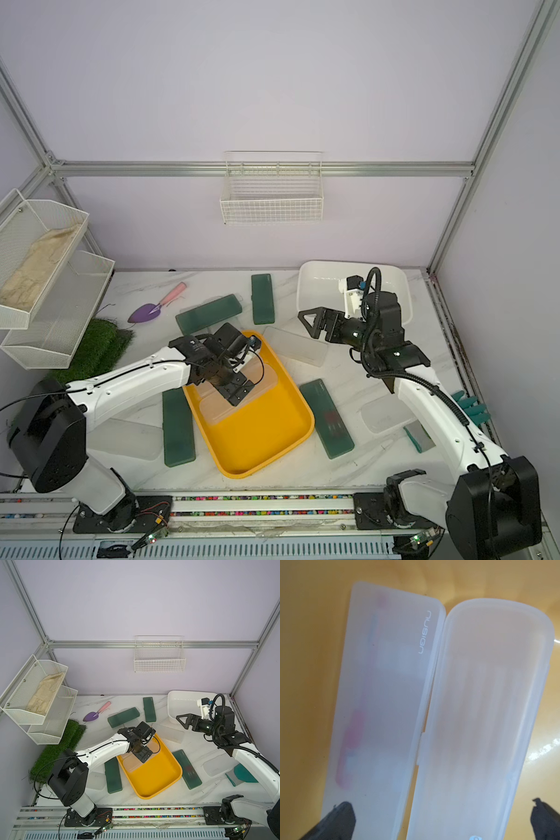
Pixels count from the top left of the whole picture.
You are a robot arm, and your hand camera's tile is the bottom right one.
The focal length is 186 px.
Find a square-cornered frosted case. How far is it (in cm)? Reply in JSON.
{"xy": [383, 716], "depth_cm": 14.6}
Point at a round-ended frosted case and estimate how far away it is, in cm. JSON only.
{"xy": [483, 722], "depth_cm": 13.5}
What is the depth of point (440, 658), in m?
0.13
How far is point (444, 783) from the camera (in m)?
0.14
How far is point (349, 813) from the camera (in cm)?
9.1
